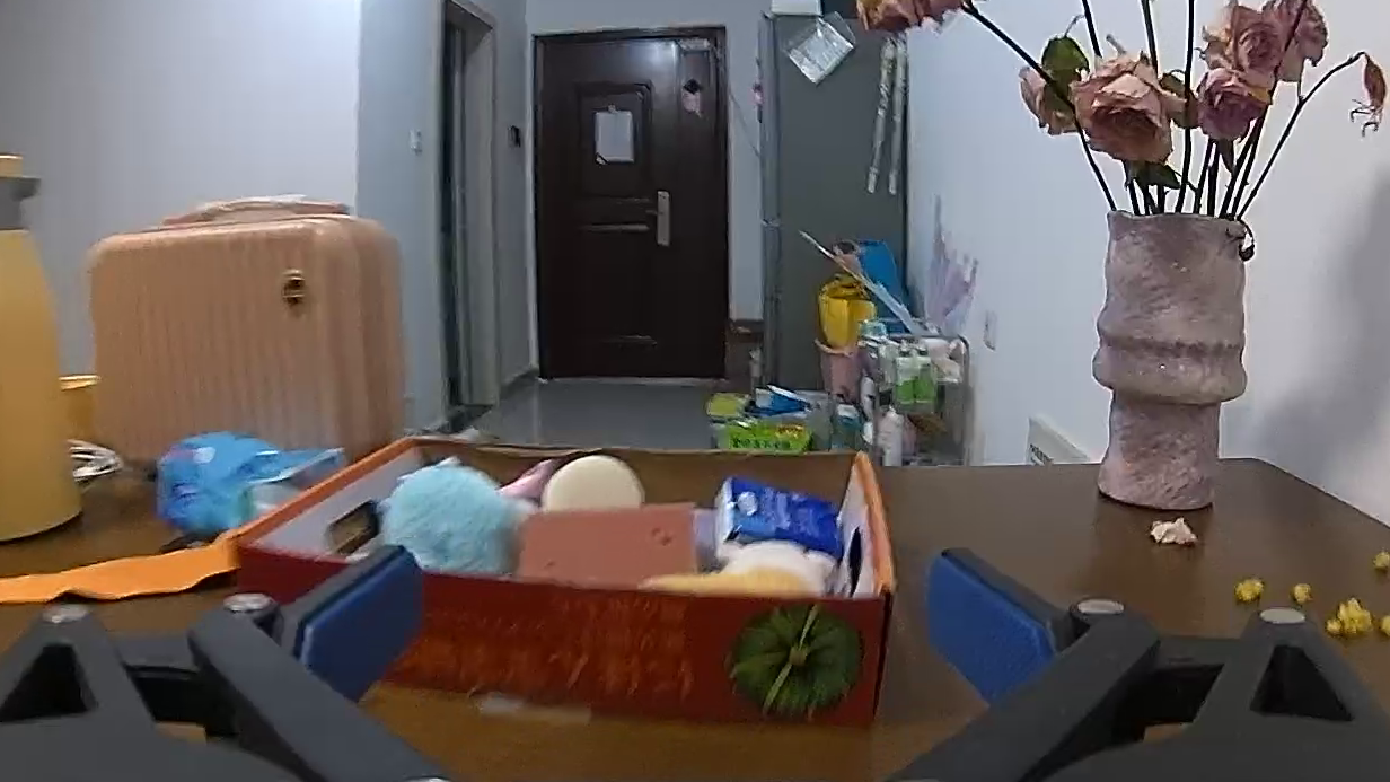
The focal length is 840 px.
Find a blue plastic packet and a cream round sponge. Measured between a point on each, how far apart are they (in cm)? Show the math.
Blue plastic packet: at (223, 465), depth ≈ 57.0 cm
Cream round sponge: at (592, 481), depth ≈ 52.6 cm
Difference across the image ≈ 29.2 cm
Depth difference = 57.0 - 52.6 = 4.4 cm
Total distance = √(difference across the image² + depth difference²) = √(29.2² + 4.4²) = 29.5 cm
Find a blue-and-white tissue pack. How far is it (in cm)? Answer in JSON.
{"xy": [777, 517], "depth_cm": 50.4}
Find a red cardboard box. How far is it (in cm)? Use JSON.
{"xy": [619, 639], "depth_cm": 35.6}
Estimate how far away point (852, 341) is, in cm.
283.7
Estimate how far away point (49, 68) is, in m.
2.859
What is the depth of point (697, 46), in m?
4.768
